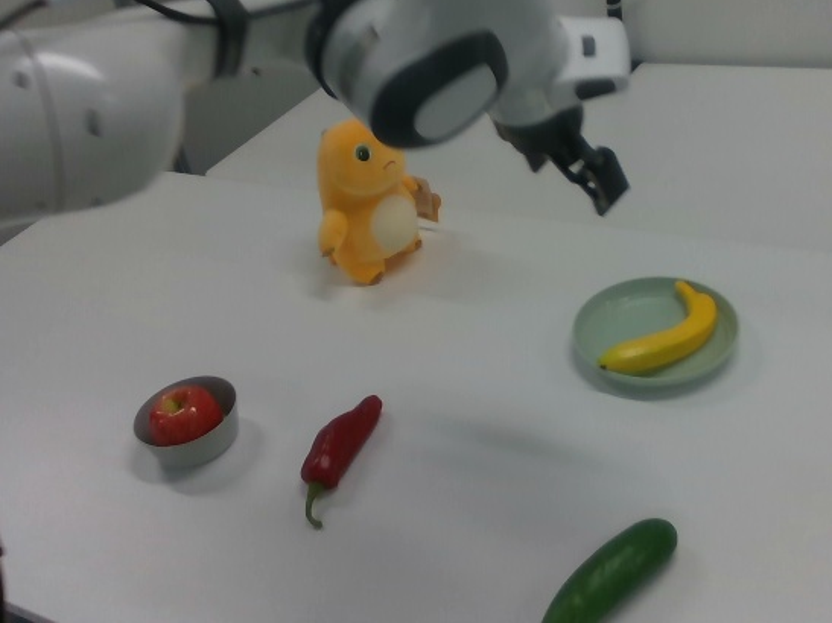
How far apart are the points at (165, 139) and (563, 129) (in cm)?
35.7
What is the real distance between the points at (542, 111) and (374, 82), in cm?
16.3
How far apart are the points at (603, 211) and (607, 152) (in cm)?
9.8
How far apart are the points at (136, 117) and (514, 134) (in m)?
0.351
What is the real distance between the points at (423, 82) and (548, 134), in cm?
17.6
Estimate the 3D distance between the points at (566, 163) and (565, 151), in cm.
2.5
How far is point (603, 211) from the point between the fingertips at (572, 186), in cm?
5.0
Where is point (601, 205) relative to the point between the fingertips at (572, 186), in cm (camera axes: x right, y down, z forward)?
2.4, 2.2, -4.2
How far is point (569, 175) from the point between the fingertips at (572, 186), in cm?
8.1
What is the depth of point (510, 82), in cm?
71.7
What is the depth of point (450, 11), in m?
0.636
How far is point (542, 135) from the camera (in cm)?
78.9
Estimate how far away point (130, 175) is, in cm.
53.9
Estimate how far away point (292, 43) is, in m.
0.706
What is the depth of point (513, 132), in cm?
79.6
